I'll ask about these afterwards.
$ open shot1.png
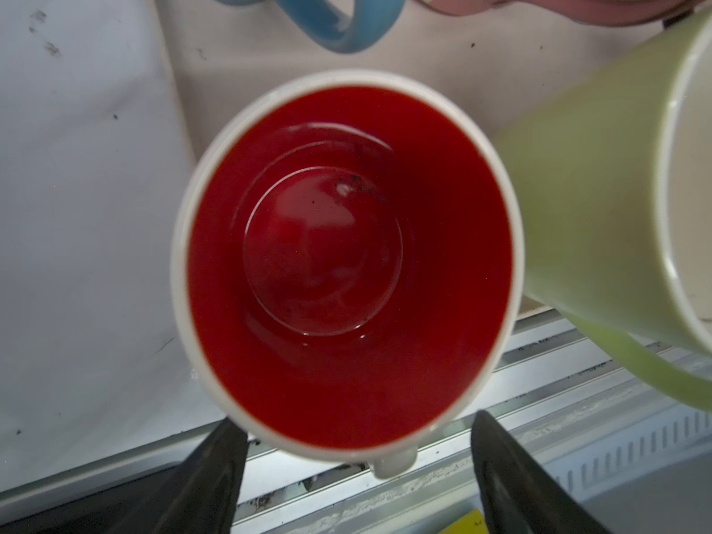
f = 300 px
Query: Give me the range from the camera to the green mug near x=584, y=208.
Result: 7.6 cm
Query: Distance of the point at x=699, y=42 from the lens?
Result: 5.8 cm
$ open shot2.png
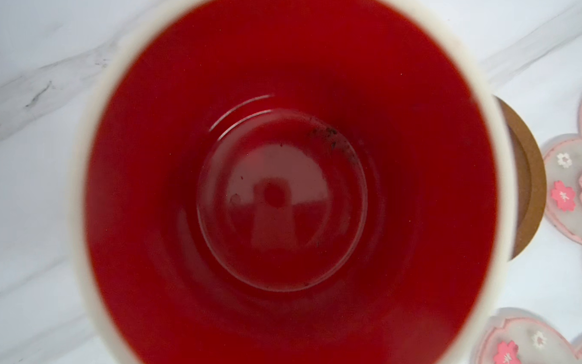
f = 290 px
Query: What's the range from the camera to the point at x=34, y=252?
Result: 15.8 cm
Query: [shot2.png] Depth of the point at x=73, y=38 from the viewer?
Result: 18.8 cm
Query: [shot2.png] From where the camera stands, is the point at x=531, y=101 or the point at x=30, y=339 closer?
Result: the point at x=30, y=339
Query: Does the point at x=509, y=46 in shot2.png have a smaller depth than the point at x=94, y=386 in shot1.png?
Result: no
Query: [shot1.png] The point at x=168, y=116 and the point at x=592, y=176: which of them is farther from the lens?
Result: the point at x=168, y=116
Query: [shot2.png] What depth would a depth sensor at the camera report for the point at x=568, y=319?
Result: 17.0 cm
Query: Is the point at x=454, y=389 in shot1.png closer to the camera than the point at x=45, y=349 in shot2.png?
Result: yes
